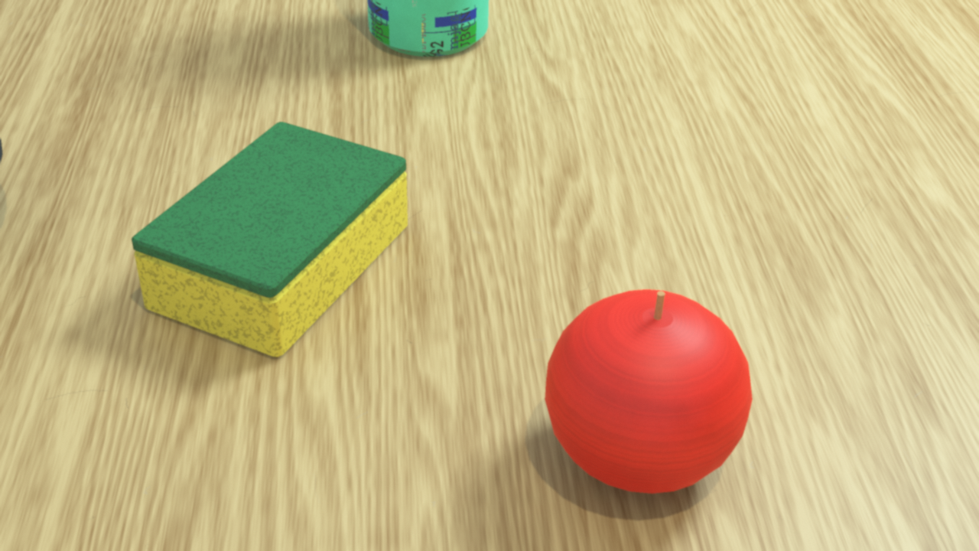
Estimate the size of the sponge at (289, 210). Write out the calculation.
Physical span: about 11.0 cm
Edge pixels: (182, 321), (355, 143)
Apparent span = sqrt((355 - 182)^2 + (321 - 143)^2) = 248 px
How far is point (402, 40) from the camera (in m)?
0.66
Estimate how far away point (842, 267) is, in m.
0.52
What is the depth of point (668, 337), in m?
0.39
